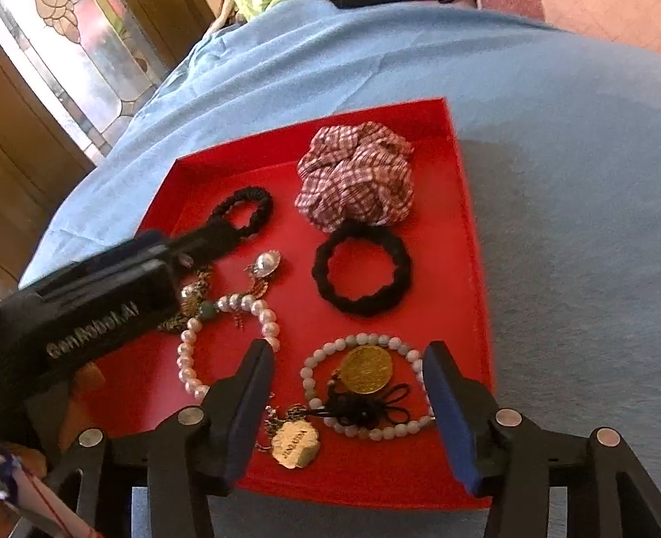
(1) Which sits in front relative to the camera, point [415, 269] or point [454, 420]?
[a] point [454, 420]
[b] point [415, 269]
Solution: [a] point [454, 420]
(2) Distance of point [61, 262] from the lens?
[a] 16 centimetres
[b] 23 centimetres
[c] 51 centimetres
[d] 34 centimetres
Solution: [d] 34 centimetres
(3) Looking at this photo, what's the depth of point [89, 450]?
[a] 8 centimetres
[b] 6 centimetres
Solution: [b] 6 centimetres
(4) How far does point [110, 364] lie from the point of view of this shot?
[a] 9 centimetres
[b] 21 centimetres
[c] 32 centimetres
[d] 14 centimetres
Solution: [b] 21 centimetres
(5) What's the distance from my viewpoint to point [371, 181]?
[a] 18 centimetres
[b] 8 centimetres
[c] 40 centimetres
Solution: [a] 18 centimetres
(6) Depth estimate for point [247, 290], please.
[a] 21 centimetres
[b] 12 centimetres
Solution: [a] 21 centimetres
